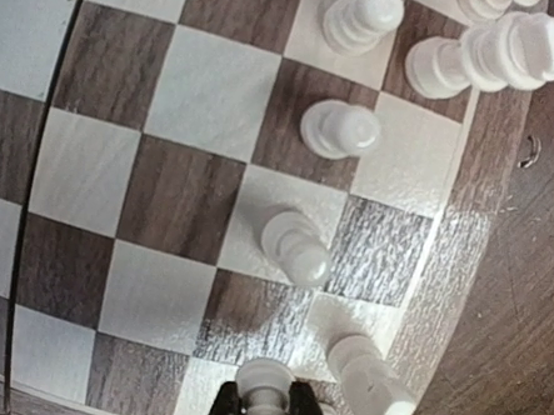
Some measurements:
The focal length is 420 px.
1. How far into the scene is pixel [129, 115], counting from the camera? Tell me briefly.
Roughly 10.5 centimeters.
2. How far from the camera would you say pixel [519, 9] is? Tell me briefly.
Close to 11.5 centimeters.
3. What is the distance between pixel [203, 116] and pixel [304, 3], measured point to point? Tell me briefly.
Estimated: 4.2 centimeters.
4. What's the depth of pixel [228, 199] in this frame? Answer in a sentence.
It's roughly 11.4 centimeters from the lens.
5. Is the camera more than 20 centimeters away from pixel [304, 3]?
no
6. What's the camera's distance to pixel [175, 338]? Answer in a sentence.
The depth is 12.0 centimeters.
7. Length of the straight line joining pixel [274, 233] and pixel [175, 338]? Tell me briefly.
4.5 centimeters or so.
8. distance camera pixel [203, 116]
Tell me briefly.
Looks like 10.9 centimeters.
